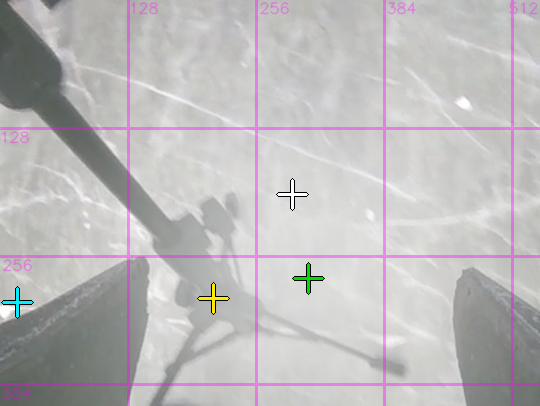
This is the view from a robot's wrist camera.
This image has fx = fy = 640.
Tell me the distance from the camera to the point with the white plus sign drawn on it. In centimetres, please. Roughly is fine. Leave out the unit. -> 47
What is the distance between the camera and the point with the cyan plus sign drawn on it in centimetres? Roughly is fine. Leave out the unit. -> 51
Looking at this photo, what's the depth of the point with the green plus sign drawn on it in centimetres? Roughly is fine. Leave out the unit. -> 44
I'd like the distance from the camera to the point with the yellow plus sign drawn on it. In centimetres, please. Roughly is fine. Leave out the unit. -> 35
